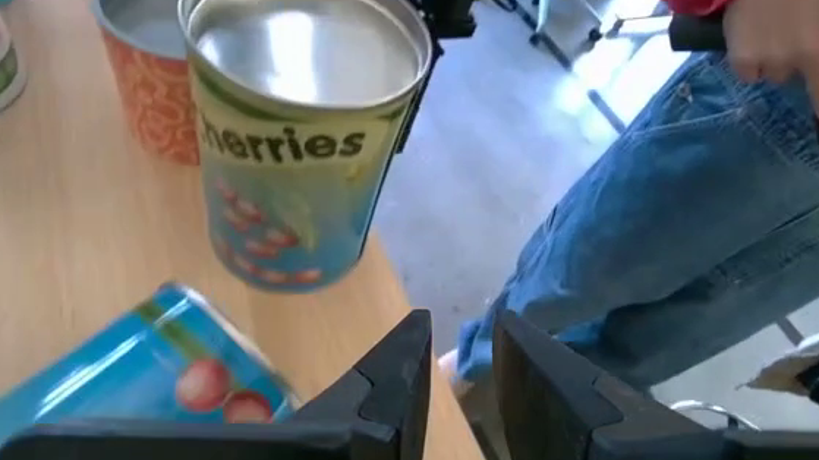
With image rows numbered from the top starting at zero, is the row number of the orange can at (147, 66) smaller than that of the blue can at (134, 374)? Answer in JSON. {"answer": "yes"}
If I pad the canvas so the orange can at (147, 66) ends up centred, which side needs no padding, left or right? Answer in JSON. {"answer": "right"}
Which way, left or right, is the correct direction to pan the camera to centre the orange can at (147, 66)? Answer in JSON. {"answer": "left"}
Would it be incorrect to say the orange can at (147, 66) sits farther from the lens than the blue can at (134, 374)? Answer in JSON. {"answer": "no"}
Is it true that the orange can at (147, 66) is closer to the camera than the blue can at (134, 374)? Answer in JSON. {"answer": "no"}
